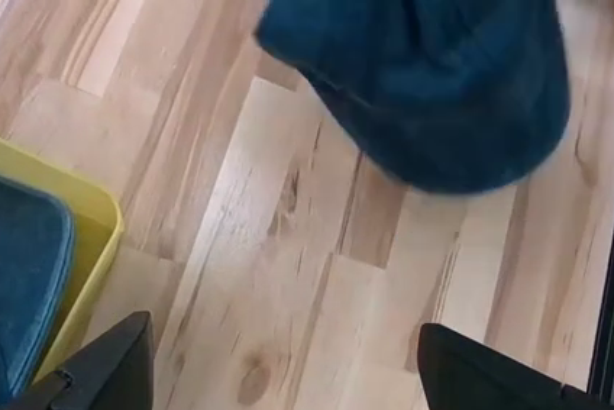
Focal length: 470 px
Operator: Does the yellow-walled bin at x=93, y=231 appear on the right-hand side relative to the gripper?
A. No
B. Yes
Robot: A
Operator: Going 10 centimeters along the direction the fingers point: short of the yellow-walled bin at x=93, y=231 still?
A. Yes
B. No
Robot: A
